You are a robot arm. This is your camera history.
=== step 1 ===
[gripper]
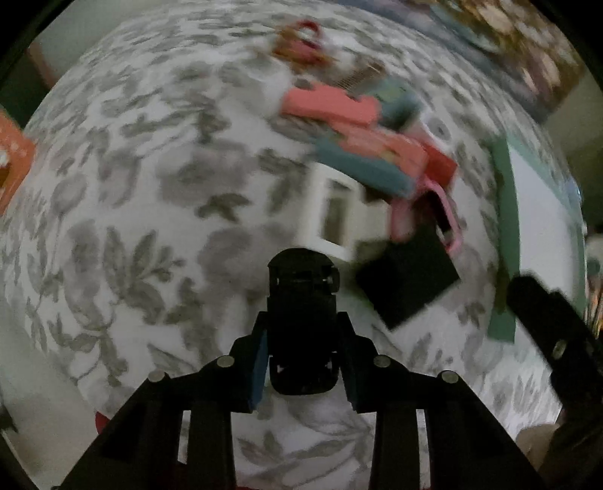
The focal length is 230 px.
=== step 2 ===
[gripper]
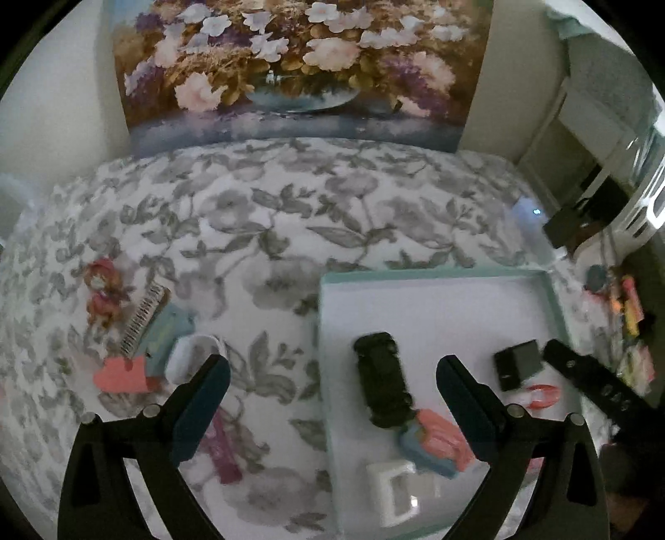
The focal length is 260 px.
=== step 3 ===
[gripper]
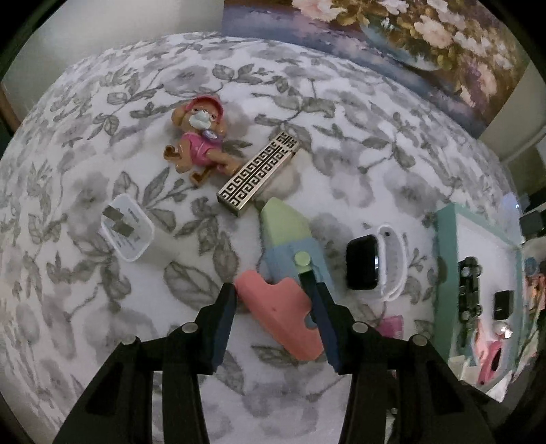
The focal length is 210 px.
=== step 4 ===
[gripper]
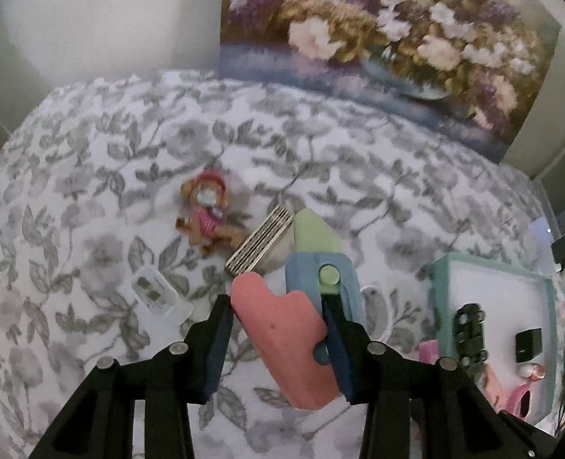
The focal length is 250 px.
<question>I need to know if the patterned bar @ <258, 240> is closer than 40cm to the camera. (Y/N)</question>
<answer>Y.</answer>
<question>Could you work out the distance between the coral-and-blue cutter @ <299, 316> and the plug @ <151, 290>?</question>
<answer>Approximately 11.4cm.</answer>
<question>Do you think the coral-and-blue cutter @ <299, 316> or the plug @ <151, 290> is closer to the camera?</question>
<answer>The coral-and-blue cutter.</answer>
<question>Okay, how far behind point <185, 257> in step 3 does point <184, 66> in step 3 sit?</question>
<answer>Approximately 6.4cm.</answer>
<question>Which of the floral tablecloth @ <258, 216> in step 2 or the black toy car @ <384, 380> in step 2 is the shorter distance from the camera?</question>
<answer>The black toy car.</answer>
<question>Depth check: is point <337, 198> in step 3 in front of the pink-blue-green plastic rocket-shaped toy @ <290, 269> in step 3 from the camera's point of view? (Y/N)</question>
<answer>N.</answer>
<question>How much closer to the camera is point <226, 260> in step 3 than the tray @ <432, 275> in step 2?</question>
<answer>9.0cm.</answer>
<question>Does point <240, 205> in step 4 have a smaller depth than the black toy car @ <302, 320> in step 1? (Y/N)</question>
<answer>N.</answer>
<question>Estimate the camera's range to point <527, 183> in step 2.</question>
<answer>Approximately 39.9cm.</answer>
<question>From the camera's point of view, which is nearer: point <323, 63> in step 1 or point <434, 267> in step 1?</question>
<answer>Point <434, 267> in step 1.</answer>
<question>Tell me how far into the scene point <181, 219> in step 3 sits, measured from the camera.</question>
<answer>Approximately 14.3cm.</answer>
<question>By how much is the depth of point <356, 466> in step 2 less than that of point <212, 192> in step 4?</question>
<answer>5.1cm.</answer>
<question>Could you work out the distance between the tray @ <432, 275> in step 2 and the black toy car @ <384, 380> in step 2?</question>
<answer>Approximately 11.1cm.</answer>
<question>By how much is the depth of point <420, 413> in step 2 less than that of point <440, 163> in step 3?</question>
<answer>3.6cm.</answer>
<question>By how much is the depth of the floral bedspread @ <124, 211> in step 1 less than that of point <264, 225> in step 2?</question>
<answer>15.0cm.</answer>
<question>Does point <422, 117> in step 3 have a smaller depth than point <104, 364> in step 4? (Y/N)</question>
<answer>N.</answer>
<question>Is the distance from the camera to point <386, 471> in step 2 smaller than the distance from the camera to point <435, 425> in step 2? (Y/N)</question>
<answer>Y.</answer>
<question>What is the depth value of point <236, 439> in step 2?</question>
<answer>Approximately 16.9cm.</answer>
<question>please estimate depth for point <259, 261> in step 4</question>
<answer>Approximately 21.3cm.</answer>
